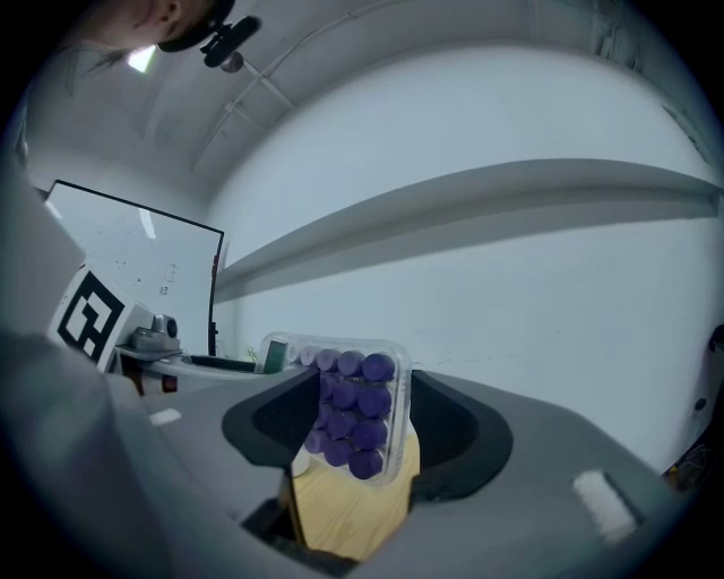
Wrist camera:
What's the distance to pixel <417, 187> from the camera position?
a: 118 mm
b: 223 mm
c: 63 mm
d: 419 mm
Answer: d
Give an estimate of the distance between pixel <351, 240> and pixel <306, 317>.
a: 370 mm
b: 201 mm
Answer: a
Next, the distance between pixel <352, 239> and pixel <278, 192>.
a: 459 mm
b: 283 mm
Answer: a
